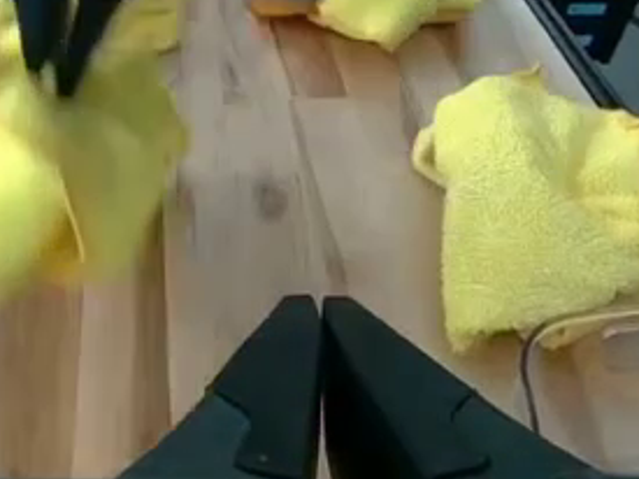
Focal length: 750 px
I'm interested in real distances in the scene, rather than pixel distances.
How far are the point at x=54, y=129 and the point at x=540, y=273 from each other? around 24 centimetres
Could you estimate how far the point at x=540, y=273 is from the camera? around 37 centimetres
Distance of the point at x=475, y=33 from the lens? around 62 centimetres
